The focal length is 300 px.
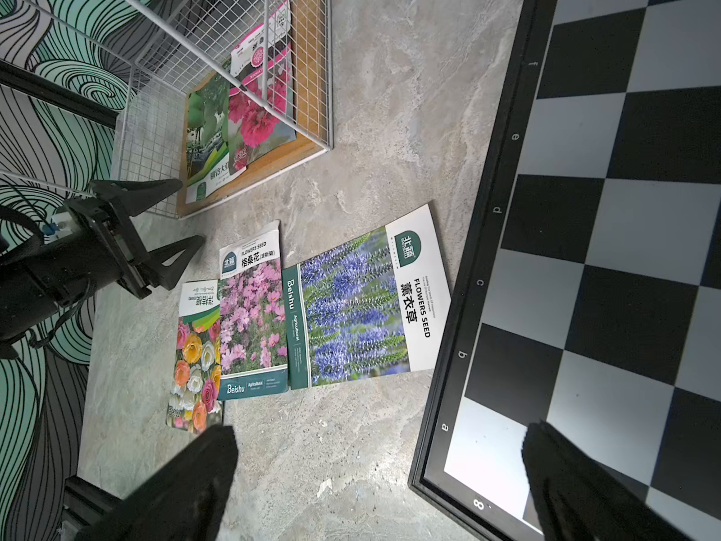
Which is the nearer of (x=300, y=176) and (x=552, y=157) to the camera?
(x=552, y=157)

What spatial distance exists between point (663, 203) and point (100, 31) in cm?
86.5

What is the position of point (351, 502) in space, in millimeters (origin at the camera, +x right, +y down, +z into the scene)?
(-7, 173, 245)

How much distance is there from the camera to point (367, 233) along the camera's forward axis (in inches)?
10.45

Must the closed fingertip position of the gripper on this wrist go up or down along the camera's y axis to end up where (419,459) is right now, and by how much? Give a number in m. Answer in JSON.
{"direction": "down", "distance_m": 0.053}

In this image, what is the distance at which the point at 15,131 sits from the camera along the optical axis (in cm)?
63.1

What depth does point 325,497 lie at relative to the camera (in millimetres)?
260

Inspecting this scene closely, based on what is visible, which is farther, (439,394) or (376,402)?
(376,402)

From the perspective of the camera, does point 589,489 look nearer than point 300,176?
Yes

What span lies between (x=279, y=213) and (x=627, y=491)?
33.2 cm

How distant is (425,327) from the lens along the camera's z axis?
0.738 ft

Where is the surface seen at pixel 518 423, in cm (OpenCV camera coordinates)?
(8.0, 7.2, 15.1)

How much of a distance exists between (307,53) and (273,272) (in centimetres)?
22.2

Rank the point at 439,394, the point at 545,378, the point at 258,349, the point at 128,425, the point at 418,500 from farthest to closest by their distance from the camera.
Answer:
1. the point at 128,425
2. the point at 258,349
3. the point at 418,500
4. the point at 439,394
5. the point at 545,378

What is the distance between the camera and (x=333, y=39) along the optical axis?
0.33 meters

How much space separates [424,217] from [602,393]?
147mm

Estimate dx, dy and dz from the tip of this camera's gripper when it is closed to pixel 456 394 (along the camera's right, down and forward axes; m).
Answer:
(0.050, 0.016, 0.074)

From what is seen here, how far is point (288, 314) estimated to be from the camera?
31.0cm

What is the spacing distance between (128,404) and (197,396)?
21.1cm

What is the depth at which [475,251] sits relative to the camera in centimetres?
17.5

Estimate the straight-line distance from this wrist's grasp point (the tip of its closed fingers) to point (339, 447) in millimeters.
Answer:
184

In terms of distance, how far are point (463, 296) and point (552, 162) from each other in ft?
0.27

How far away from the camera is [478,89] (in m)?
0.23

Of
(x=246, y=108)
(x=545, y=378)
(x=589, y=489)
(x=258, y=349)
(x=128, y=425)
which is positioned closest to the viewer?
(x=589, y=489)

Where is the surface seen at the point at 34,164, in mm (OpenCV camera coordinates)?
(-668, -203, 649)

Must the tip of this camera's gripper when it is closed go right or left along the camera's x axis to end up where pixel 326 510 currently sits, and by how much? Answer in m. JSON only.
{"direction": "left", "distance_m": 0.033}

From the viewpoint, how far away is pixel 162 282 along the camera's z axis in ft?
1.27
